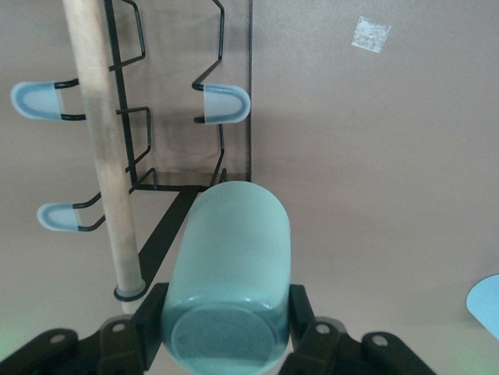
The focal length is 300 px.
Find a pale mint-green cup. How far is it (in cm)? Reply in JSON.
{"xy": [230, 269], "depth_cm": 12.7}
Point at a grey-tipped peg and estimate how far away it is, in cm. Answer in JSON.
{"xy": [224, 103], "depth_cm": 16.2}
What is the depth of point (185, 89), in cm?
30.0
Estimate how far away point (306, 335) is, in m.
0.109
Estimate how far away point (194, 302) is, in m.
0.118
